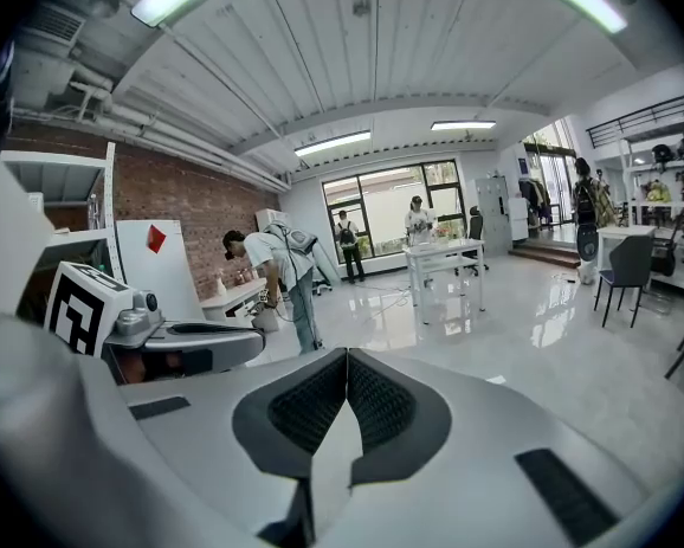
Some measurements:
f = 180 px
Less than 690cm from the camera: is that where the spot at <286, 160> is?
Yes.
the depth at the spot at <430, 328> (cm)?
The spot at <430, 328> sits about 171cm away.
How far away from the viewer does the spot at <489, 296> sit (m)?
1.90m.
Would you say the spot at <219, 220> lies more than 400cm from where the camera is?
No.
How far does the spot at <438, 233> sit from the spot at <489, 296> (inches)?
My estimate is 43in.
